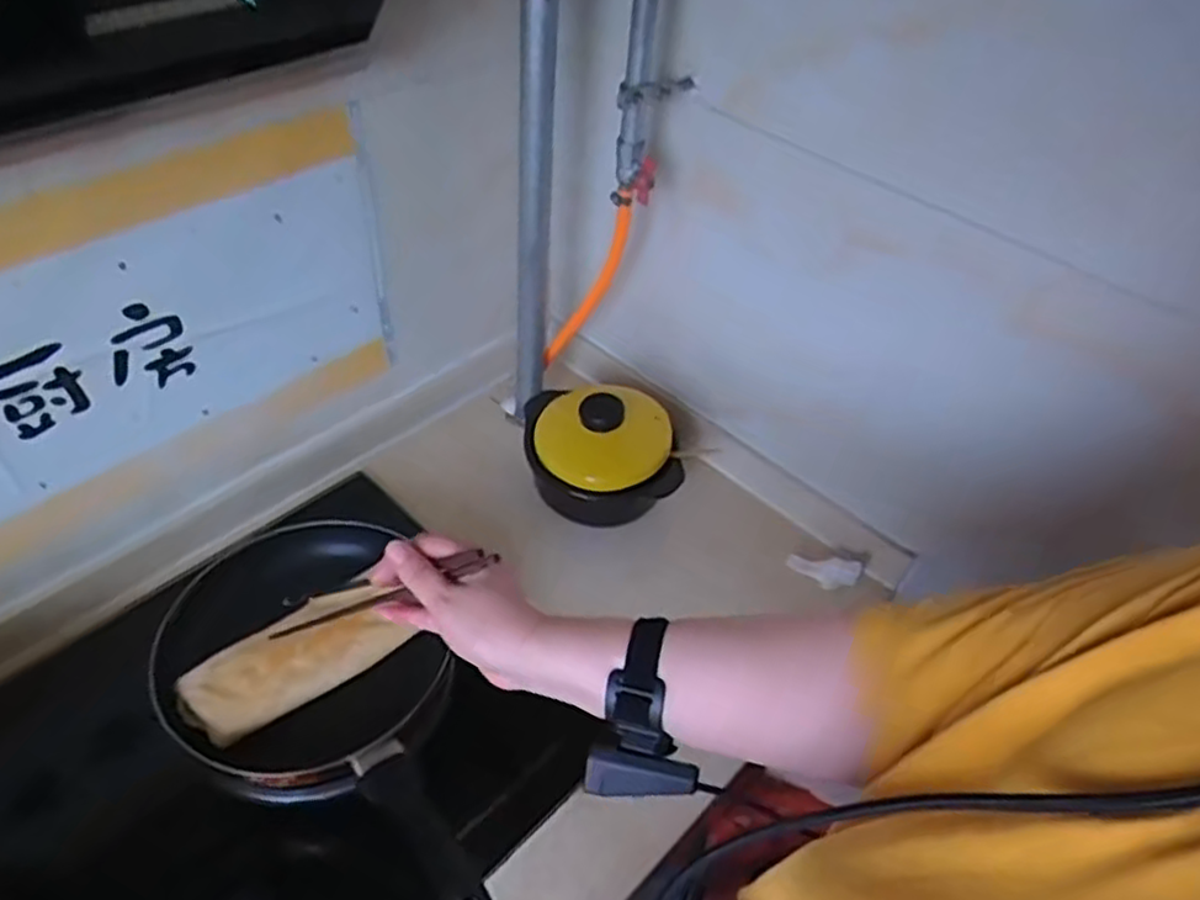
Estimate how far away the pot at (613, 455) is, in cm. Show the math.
Endpoints: (526, 459), (680, 459)
Real size: about 16.7 cm
Size in pixels = 680 - 526 = 154 px
Focal length: about 800 px
Distance = focal length * real size / size in pixels = 800 * 16.7 / 154 = 86.8 cm
